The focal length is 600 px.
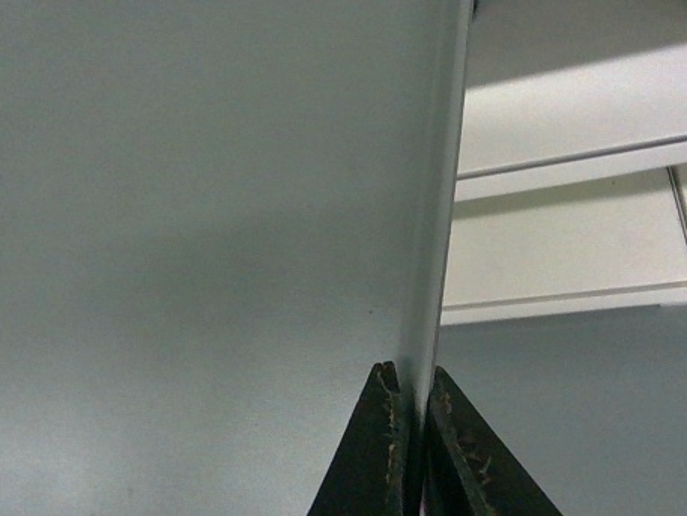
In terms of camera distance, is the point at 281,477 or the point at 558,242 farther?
the point at 558,242

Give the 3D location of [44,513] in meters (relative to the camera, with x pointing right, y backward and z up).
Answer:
(-0.060, -0.122, -0.051)

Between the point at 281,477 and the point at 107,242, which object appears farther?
the point at 107,242

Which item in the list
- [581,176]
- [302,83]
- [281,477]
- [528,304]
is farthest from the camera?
[528,304]

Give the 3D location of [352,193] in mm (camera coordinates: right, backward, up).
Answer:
(2, -121, 13)

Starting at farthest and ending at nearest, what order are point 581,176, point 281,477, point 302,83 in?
point 581,176
point 302,83
point 281,477

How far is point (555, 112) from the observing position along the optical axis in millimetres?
647

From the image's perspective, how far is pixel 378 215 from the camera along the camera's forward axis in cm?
11.8

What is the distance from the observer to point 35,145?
156 mm

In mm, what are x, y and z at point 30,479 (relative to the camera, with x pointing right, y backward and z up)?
(-64, -125, -46)

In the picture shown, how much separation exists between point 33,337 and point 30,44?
3.46 inches

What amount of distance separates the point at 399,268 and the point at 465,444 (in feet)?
0.136

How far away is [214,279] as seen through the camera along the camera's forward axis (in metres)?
0.126

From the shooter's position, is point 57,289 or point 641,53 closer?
point 57,289

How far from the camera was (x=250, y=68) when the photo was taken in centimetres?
14.2

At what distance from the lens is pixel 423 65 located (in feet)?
0.413

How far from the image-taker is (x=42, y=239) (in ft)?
0.474

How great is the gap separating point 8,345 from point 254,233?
64 mm

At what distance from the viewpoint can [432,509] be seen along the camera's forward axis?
85 mm

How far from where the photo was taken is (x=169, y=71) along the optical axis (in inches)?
5.89

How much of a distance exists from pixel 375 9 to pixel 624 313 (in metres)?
0.860

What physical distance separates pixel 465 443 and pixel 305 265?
0.171 feet
